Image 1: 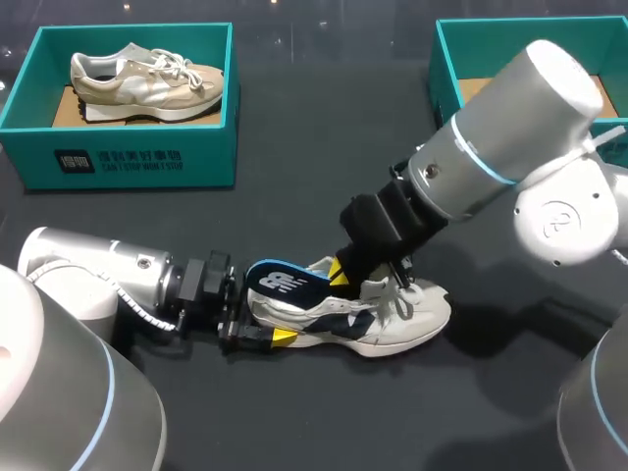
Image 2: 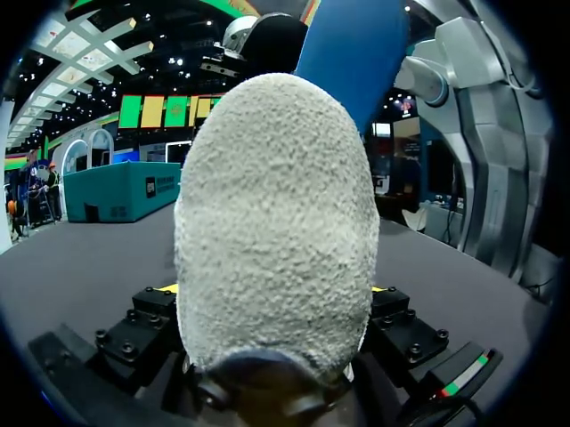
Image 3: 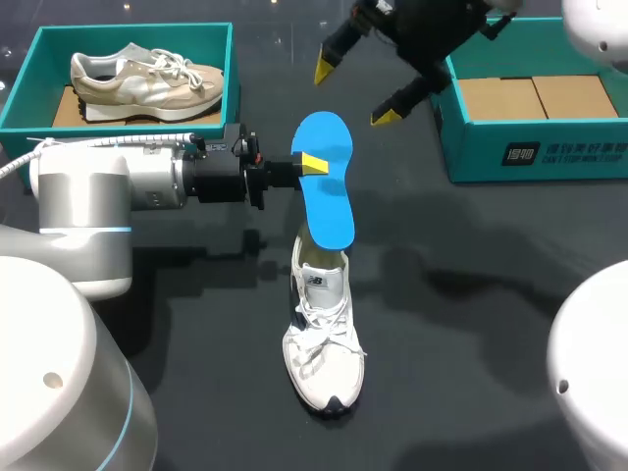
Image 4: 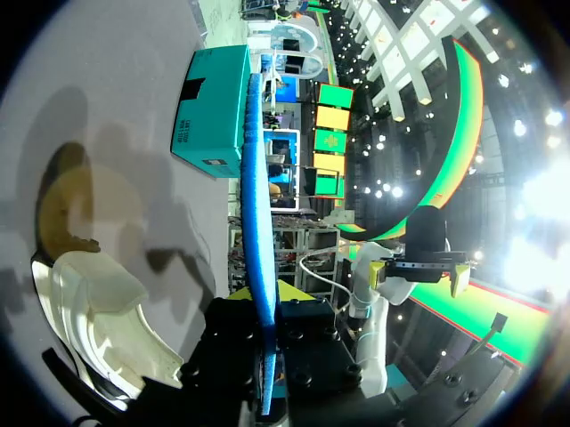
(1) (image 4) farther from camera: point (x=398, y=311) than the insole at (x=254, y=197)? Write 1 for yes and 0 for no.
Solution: 1
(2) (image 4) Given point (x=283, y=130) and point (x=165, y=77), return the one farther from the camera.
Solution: point (x=283, y=130)
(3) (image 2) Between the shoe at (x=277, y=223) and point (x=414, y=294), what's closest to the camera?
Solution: shoe at (x=277, y=223)
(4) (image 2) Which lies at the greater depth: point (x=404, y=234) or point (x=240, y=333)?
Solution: point (x=404, y=234)
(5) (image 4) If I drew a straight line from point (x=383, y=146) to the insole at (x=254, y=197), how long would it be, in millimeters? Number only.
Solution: 6386
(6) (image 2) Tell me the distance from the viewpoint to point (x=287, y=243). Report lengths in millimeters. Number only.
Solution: 47
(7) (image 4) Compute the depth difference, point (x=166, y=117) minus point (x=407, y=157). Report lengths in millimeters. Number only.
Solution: -3845
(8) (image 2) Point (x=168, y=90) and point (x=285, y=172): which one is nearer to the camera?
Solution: point (x=285, y=172)
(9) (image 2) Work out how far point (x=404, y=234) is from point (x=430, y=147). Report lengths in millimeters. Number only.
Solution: 1084
